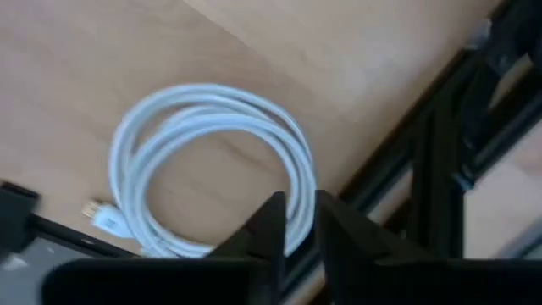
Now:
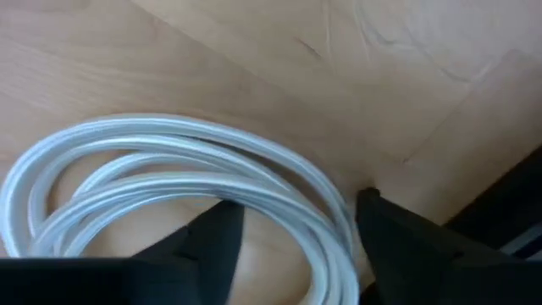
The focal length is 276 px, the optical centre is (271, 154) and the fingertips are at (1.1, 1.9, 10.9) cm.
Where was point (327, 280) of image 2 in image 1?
[298, 191]
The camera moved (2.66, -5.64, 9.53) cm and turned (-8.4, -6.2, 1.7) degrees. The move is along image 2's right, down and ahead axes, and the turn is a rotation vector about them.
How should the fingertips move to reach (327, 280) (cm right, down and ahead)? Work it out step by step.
In image 1: (298, 191)
Lens distortion: small
With the camera's turn undone = (298, 191) rotated by (8.4, 6.2, -1.7) degrees = (329, 149)
Parallax in y = 149 − 280 = -131 px
Pixels from centre = 149 − 154 = -5 px
Depth = (focal length × move down − pixels from centre × move ahead) ÷ parallax = (276 × (-5.64) − (-5) × 9.53) ÷ (-131) = (-1556.64 − (-47.65)) ÷ (-131) = -1508.99 ÷ (-131) = 11.5 cm
Right of the camera = (x − centre x) × depth ÷ focal length = (327 − 271) × 11.5 ÷ 276 = 2.3 cm
Down from the camera = (y − centre y) × depth ÷ focal length = (280 − 154) × 11.5 ÷ 276 = 5.2 cm
From the fingertips = (right, down, depth) − fingertips = (2.3, 5.2, 11.5) − (1.1, 1.9, 10.9) = (1.2, 3.3, 0.6) cm
Between the fingers? no
